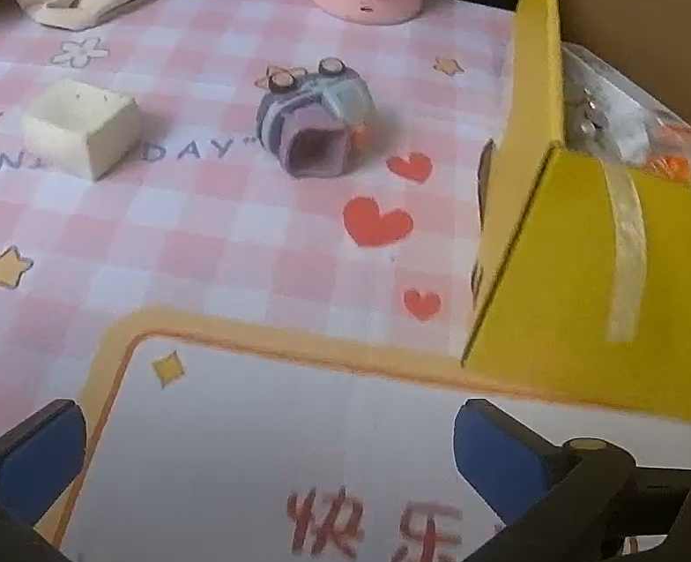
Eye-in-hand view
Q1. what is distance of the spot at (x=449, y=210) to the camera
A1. The camera is 33.3cm from the spot at (x=449, y=210).

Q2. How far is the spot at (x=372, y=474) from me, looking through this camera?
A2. I'd estimate 24.0cm.

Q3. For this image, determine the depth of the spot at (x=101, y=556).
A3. Somewhere near 20.7cm.

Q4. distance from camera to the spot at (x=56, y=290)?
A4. Somewhere near 27.5cm.

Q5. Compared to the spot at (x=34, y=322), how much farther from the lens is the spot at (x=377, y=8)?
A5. Approximately 17.3cm.

